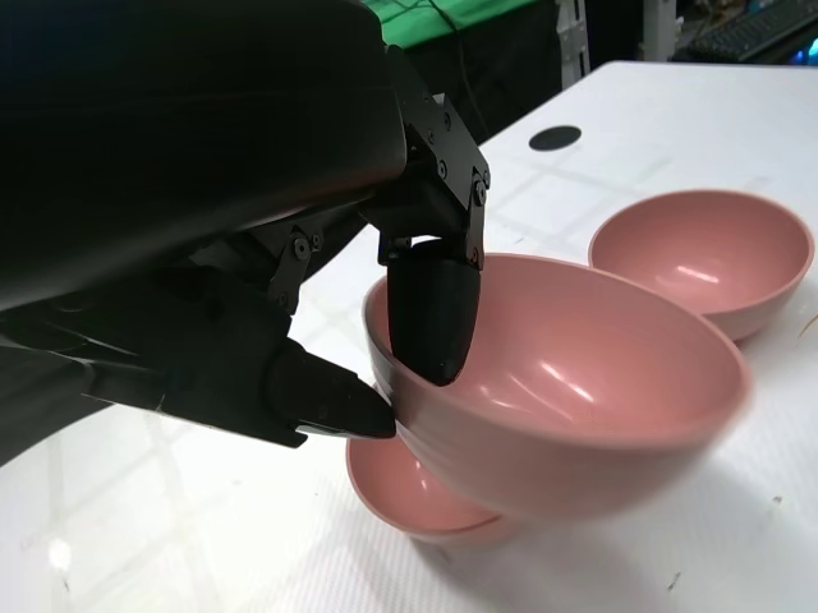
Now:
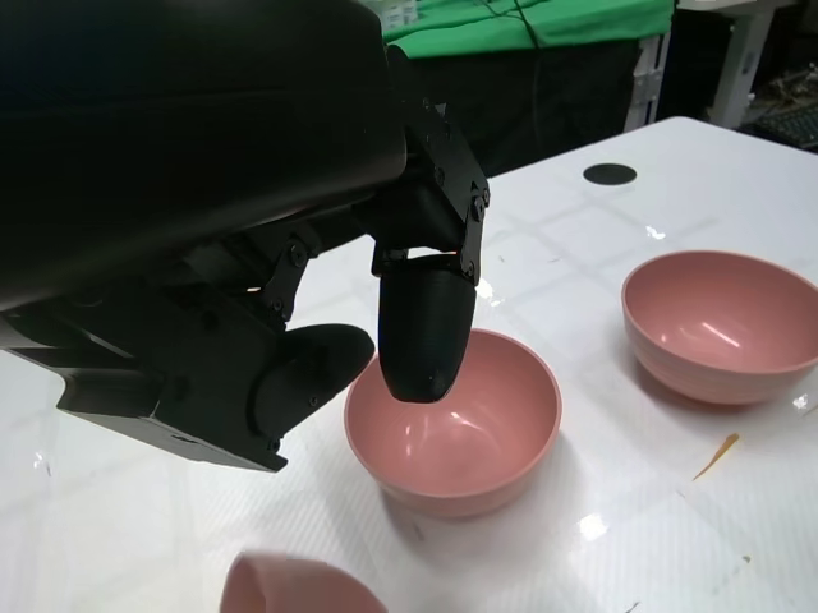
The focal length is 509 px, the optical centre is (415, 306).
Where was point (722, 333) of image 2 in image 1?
[700, 273]
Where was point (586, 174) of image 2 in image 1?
[531, 144]
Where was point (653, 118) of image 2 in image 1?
[588, 68]
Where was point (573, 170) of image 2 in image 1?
[519, 143]
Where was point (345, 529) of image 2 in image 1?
[373, 570]
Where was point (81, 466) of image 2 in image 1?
[98, 573]
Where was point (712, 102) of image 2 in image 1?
[642, 37]
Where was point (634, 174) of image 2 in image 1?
[579, 132]
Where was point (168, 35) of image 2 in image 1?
on the gripper
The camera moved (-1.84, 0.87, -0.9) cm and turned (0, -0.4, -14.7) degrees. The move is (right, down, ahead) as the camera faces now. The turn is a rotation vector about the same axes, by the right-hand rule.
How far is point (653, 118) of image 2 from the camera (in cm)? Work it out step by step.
Same point in image 1: (588, 68)
Lens distortion: small
With the camera's turn undone = (588, 68) rotated by (0, 0.4, 14.7) degrees = (647, 120)
Disparity in x = 647 - 653 = -6 px, too small to triangulate
Depth by eye: about 106.5 cm
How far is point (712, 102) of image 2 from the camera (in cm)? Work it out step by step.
Same point in image 1: (642, 37)
Lens distortion: small
With the camera's turn undone = (642, 37) rotated by (0, 0.4, 14.7) degrees = (707, 103)
Disparity in x = 707 - 712 = -5 px, too small to triangulate
Depth by eye: about 130.2 cm
